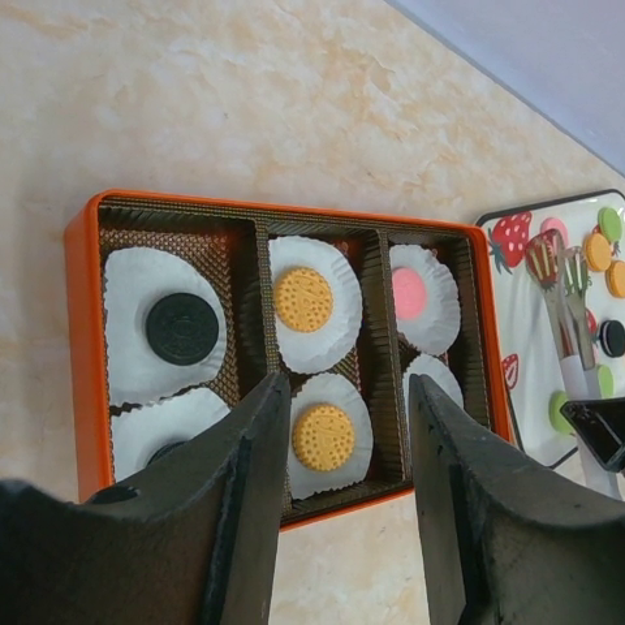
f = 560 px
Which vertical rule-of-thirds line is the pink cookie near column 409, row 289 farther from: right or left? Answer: left
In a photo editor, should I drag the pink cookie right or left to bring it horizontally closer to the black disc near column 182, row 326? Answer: left
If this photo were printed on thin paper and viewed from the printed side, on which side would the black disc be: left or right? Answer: left
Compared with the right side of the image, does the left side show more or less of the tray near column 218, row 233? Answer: more
